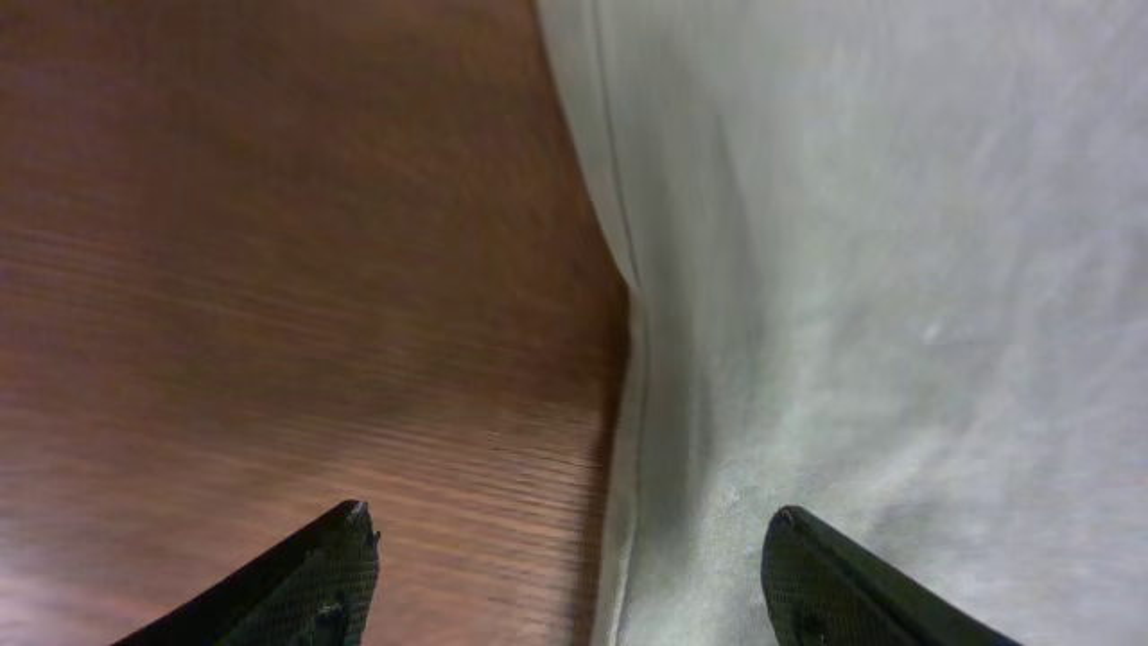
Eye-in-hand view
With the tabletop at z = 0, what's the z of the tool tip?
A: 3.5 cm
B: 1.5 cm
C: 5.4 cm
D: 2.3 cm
A
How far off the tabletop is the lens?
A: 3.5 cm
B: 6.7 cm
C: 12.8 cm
C
